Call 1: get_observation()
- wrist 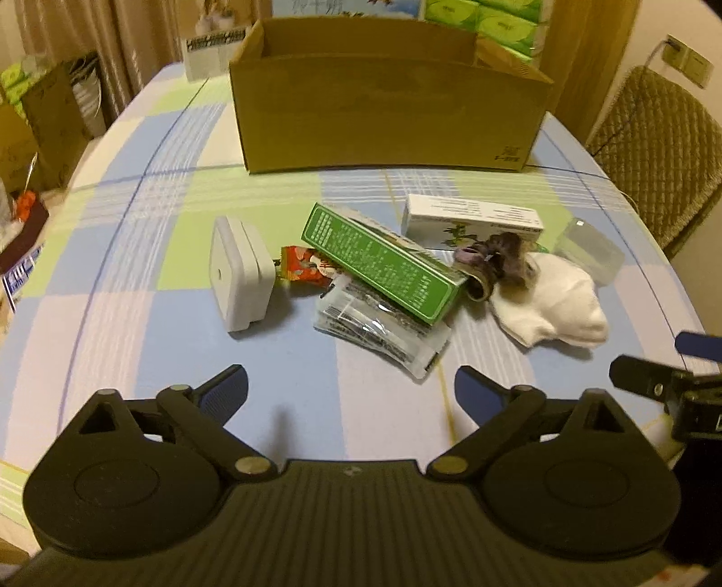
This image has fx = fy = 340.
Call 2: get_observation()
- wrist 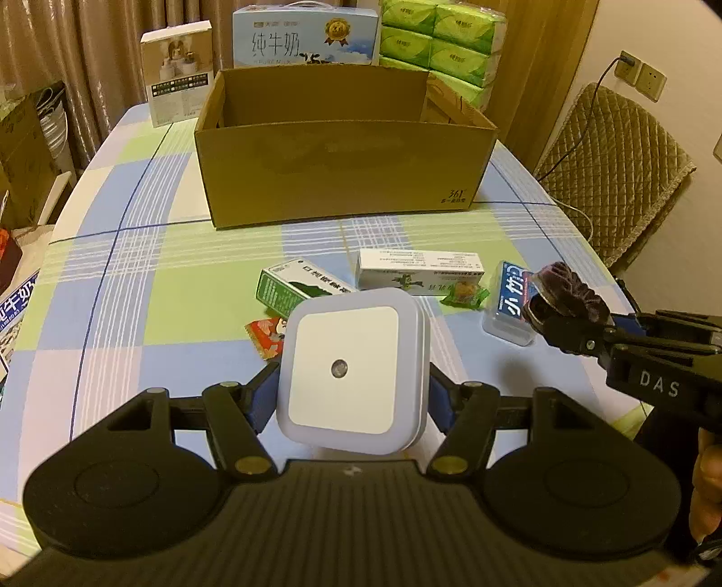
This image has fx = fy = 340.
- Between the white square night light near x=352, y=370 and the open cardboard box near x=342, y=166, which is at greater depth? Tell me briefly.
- The open cardboard box is the more distant one.
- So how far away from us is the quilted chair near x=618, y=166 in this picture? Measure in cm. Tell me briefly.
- It's roughly 64 cm from the lens.
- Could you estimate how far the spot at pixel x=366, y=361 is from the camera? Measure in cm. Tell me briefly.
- About 12 cm.
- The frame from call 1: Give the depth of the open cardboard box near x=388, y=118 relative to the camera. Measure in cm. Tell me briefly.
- 30 cm from the camera.
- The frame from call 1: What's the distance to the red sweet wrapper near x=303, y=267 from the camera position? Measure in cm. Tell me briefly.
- Its depth is about 24 cm.
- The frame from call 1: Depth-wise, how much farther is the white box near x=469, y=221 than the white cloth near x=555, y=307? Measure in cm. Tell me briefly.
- I'd say 5 cm.
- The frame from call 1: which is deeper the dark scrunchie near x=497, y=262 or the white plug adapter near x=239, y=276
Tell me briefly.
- Probably the dark scrunchie.
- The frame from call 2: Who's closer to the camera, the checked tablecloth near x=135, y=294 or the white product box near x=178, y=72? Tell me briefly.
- Pretty sure it's the checked tablecloth.
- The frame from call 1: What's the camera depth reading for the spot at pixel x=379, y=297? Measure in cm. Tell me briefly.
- Maybe 22 cm.
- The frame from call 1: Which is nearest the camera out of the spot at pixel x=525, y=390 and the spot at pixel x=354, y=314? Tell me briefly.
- Pretty sure it's the spot at pixel x=525, y=390.
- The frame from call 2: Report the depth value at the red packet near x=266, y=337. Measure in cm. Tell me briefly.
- The red packet near x=266, y=337 sits about 27 cm away.
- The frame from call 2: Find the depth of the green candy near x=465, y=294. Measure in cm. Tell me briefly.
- Looks like 32 cm.
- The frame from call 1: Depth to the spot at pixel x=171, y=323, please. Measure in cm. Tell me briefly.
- Its depth is about 23 cm.
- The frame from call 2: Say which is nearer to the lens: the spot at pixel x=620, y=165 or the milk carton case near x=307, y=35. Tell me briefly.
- The milk carton case near x=307, y=35 sits closer.
